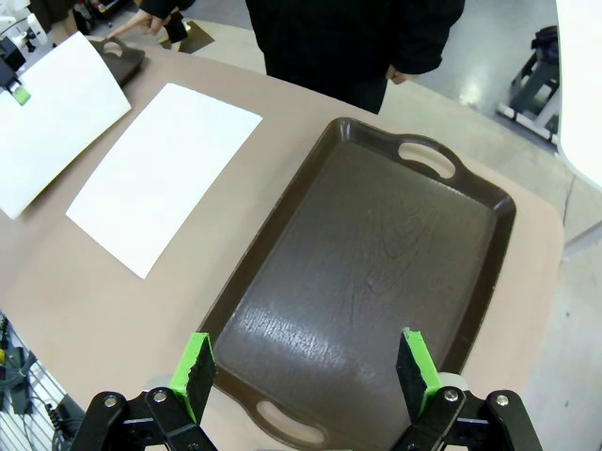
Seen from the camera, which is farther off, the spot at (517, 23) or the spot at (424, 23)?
spot at (517, 23)
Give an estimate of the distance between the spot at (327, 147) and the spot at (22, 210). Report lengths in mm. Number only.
530
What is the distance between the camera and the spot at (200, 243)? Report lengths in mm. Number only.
437
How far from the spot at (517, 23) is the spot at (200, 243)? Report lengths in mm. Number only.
3026
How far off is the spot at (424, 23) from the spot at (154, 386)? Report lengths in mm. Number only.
624
